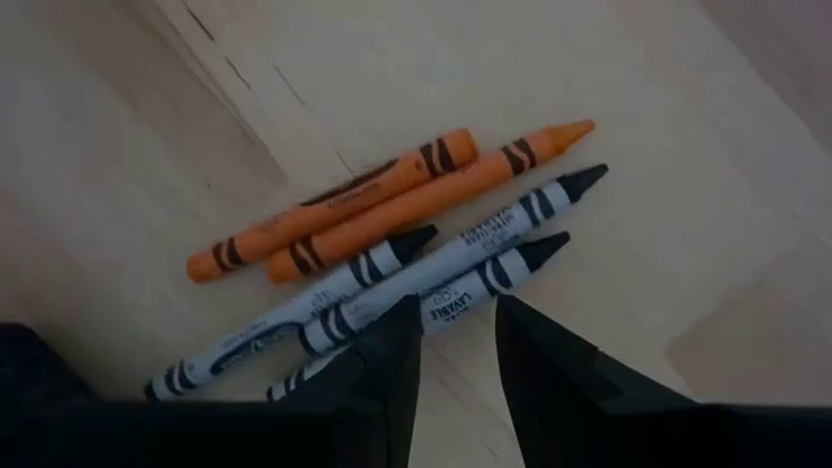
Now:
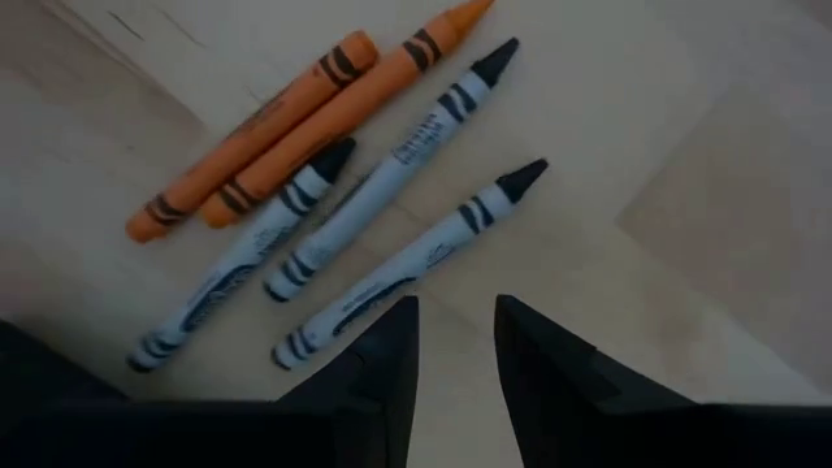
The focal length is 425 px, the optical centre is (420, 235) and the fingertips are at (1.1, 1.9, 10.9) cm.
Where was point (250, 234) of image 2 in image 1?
[308, 294]
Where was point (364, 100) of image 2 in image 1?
[454, 192]
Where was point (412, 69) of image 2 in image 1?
[506, 172]
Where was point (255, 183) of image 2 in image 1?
[328, 249]
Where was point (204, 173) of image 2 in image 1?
[280, 230]
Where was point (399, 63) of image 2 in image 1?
[495, 164]
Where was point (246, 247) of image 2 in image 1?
[300, 305]
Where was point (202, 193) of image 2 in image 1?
[272, 247]
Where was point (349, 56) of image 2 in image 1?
[450, 151]
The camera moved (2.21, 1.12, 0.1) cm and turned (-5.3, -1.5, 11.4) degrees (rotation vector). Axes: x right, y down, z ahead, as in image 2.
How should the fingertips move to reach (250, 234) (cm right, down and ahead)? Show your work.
Same point in image 1: (308, 294)
Lens distortion: small
Corrected for the turn = (308, 294) rotated by (5.3, 1.5, -11.4) degrees = (331, 274)
Parallax in x = 331 - 250 = 81 px
Pixels from centre = 331 - 420 = -89 px
Depth = (focal length · move right - pixels from centre · move ahead) / parallax = (425 · 2.21 - (-89) · 0.1) / 81 = (939.25 - (-8.9)) / 81 = 948.15 / 81 = 11.7 cm
Right of the camera = (x - centre x) · depth / focal length = (250 - 420) · 11.7 / 425 = -4.7 cm
Down from the camera = (y - centre y) · depth / focal length = (234 - 235) · 11.7 / 425 = 0.0 cm
Offset = (right, down, depth) - fingertips = (-4.7, 0.0, 11.7) - (1.1, 1.9, 10.9) = (-5.8, -1.9, 0.8) cm
Is that point where the fingertips would close? no
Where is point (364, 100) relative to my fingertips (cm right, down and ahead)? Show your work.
Same point in image 1: (454, 192)
Lens distortion: small
Corrected for the turn = (454, 192) rotated by (5.3, 1.5, -11.4) degrees = (452, 145)
Parallax in x = 452 - 364 = 88 px
Pixels from centre = 452 - 420 = 32 px
Depth = (focal length · move right - pixels from centre · move ahead) / parallax = (425 · 2.21 - 32 · 0.1) / 88 = (939.25 - 3.2) / 88 = 936.05 / 88 = 10.6 cm
Right of the camera = (x - centre x) · depth / focal length = (364 - 420) · 10.6 / 425 = -1.4 cm
Down from the camera = (y - centre y) · depth / focal length = (100 - 235) · 10.6 / 425 = -3.4 cm
Offset = (right, down, depth) - fingertips = (-1.4, -3.4, 10.6) - (1.1, 1.9, 10.9) = (-2.5, -5.3, -0.3) cm
Is that point where the fingertips would close? no
